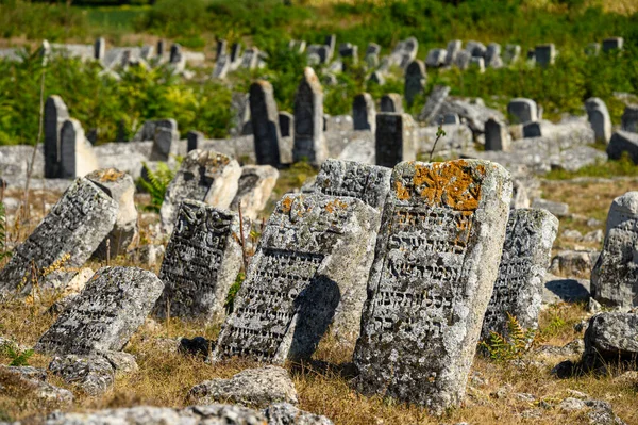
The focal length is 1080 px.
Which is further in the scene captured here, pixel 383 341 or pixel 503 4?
pixel 503 4

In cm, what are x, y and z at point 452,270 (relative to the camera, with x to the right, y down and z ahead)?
(95, 41, 770)

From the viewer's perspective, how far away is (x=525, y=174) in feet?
71.7

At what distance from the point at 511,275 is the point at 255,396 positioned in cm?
394

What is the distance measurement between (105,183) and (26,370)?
227 inches

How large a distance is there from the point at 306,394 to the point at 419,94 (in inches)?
1018

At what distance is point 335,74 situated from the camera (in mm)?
32844

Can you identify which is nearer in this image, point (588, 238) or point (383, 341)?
point (383, 341)

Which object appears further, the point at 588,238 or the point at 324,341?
the point at 588,238

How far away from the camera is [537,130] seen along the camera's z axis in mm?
26641

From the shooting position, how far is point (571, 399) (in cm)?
798

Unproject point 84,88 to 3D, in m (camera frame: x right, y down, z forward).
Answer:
(-6.21, -3.27, 28.58)

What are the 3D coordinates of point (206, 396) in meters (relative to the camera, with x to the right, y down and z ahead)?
(-0.75, 1.23, 7.22)

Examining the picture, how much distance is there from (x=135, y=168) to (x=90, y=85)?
7894 mm

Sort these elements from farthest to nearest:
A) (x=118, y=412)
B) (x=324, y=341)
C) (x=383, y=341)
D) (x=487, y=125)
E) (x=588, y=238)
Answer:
1. (x=487, y=125)
2. (x=588, y=238)
3. (x=324, y=341)
4. (x=383, y=341)
5. (x=118, y=412)

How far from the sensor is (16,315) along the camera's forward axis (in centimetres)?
1016

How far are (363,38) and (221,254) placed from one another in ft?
123

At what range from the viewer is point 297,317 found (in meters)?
8.84

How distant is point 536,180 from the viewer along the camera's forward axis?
71.6ft

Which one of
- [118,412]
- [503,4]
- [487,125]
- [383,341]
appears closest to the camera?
[118,412]

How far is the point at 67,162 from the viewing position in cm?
2114

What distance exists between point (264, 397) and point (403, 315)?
4.06ft

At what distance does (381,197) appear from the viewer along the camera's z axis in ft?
34.6
